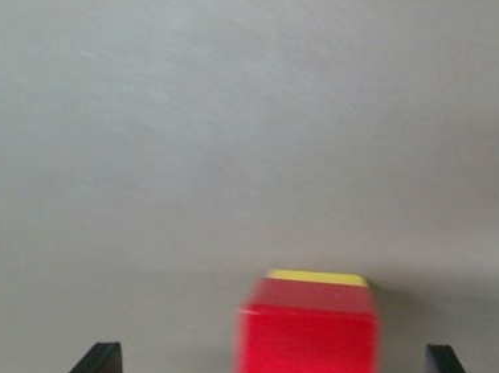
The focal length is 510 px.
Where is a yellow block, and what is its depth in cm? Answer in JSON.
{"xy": [298, 275], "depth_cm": 26.5}
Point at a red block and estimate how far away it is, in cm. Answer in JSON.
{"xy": [307, 333], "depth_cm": 19.0}
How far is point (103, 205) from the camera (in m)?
0.28
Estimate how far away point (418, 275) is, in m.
0.28
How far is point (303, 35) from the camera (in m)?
0.28
